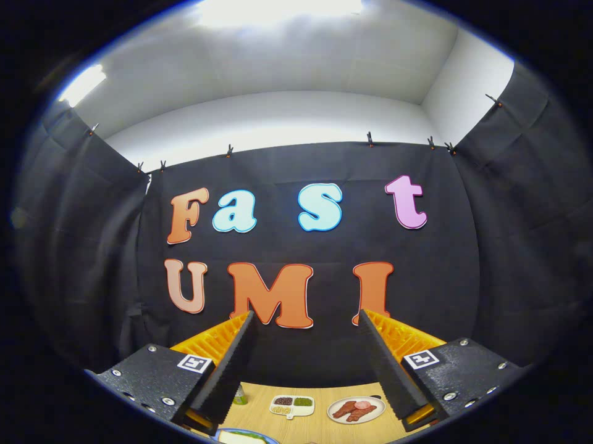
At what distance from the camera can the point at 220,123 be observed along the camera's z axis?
1589 mm

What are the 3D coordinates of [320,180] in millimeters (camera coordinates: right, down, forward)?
(104, -208, 859)

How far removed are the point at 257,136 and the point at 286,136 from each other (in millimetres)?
234

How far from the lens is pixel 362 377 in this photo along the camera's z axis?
0.554 meters

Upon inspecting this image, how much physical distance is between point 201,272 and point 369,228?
770 mm

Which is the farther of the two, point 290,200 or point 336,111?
point 336,111

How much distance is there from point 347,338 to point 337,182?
734mm

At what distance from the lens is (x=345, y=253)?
728 millimetres

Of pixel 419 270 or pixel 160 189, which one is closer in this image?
pixel 419 270

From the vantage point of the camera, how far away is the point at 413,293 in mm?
630

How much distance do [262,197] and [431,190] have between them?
2.517ft

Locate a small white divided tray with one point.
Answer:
(292, 404)

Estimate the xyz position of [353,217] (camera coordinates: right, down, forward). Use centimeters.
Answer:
(22.0, -2.2, 76.9)

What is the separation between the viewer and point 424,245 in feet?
2.239

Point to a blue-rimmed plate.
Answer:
(246, 436)

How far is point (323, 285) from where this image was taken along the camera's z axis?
2.320ft

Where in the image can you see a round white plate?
[356, 410]

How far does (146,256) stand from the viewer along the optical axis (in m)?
0.994

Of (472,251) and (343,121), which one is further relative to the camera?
(343,121)

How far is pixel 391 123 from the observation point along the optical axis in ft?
4.993
